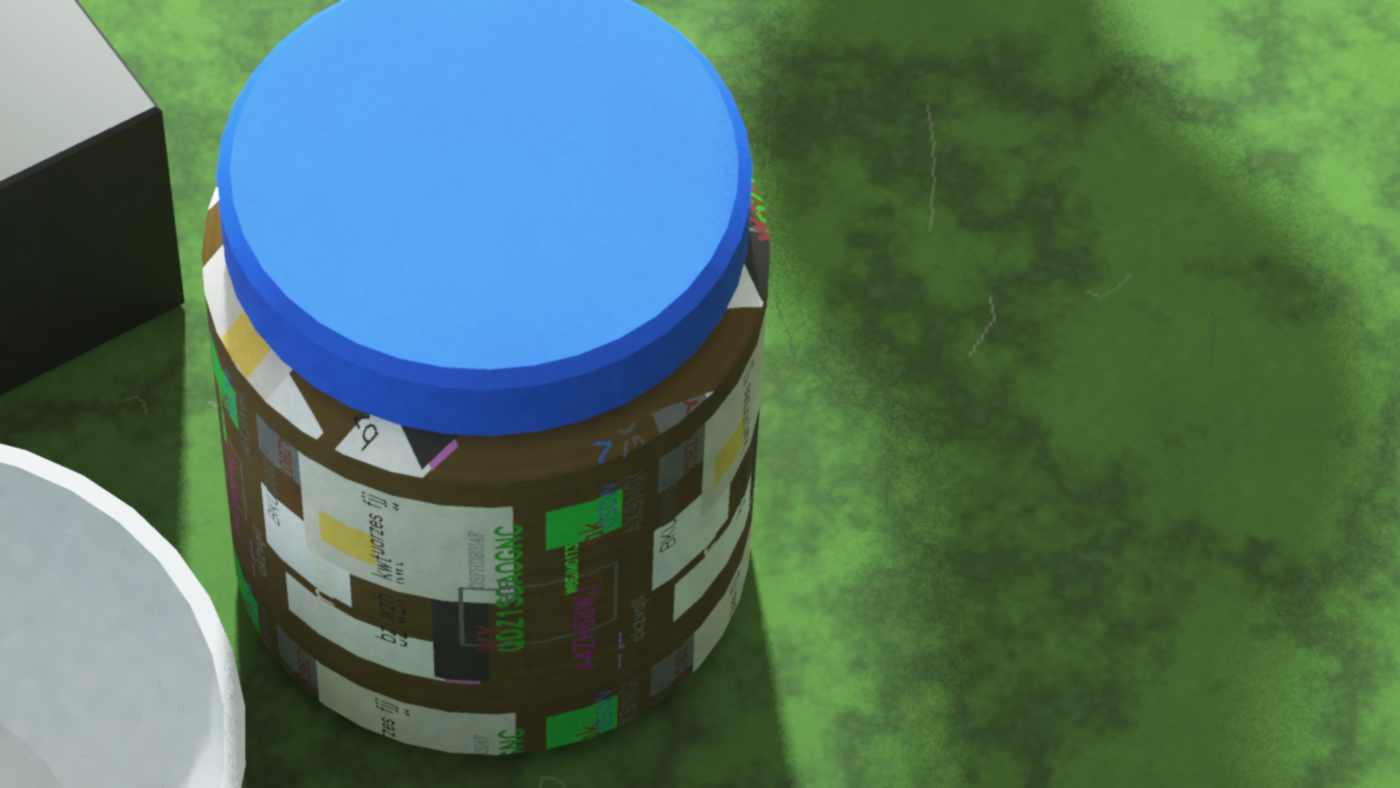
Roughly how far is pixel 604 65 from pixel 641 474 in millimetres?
59

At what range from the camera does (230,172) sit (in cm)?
60.2

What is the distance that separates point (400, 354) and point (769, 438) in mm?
127

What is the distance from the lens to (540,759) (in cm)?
66.5

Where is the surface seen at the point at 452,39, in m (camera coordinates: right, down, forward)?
(-0.035, -0.051, 0.617)

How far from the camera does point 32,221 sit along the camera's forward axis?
2.204ft

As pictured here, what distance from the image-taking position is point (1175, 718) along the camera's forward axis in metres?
0.673

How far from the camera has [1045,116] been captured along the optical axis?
2.431 ft

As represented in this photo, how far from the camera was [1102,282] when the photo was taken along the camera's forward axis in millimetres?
721

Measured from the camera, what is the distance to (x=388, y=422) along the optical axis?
598mm

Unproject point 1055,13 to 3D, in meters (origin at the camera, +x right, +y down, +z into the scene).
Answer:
(0.062, -0.066, 0.754)

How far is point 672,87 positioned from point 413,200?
0.042 metres

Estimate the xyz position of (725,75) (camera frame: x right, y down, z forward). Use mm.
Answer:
(4, -55, 744)

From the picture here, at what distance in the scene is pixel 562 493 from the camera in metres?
0.603

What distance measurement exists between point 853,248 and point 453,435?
5.65 inches

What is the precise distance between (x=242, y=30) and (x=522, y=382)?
0.182 m

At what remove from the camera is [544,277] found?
59.4cm

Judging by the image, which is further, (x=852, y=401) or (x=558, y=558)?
(x=852, y=401)

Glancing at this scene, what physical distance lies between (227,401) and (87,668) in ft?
0.187

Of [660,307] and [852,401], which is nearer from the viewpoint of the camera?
[660,307]
